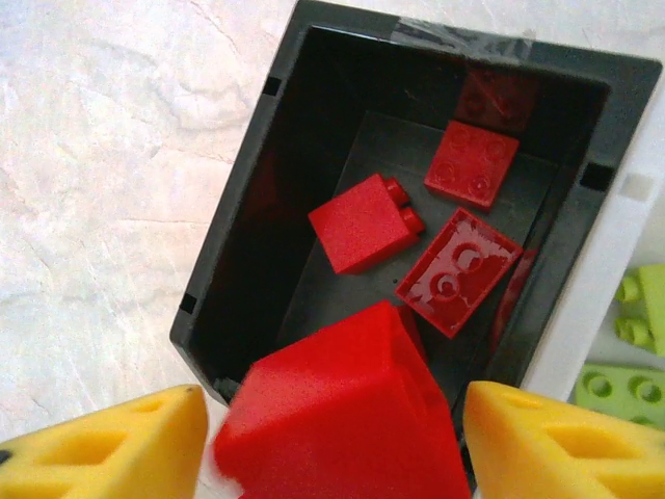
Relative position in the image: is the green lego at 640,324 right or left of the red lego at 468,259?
right
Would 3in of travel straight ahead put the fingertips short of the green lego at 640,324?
no
